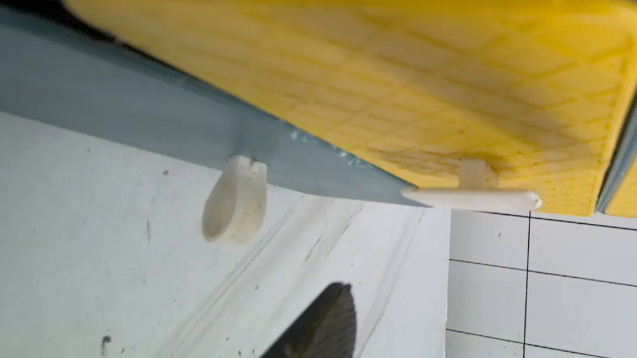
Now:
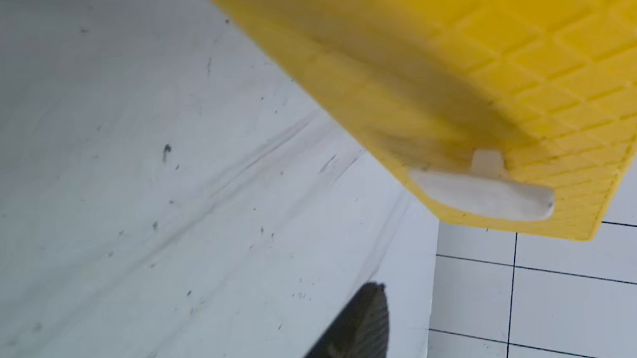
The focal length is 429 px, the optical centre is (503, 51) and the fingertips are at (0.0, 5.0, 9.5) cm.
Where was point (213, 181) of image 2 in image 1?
[172, 339]
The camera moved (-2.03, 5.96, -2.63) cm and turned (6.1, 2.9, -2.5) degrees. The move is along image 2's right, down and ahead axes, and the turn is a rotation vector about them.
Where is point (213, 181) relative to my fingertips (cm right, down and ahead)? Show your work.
Same point in image 1: (172, 339)
Lens distortion: small
With the camera's turn undone = (172, 339) rotated by (-6.1, -2.9, 2.5) degrees = (90, 408)
Parallax in y = 408 − 181 = 227 px
Pixels from centre = 408 − 51 = 357 px
Depth = (focal length × move down − pixels from centre × move ahead) / parallax = (429 × 5.96 − 357 × (-2.63)) / 227 = (2556.84 − (-938.91)) / 227 = 3495.75 / 227 = 15.4 cm
Right of the camera ≈ -10.5 cm
Down from the camera ≈ 4.4 cm
Offset = (right, down, depth) − fingertips = (-10.5, 4.4, 15.4) − (0.0, 5.0, 9.5) = (-10.5, -0.6, 5.9) cm
Between the fingers? no
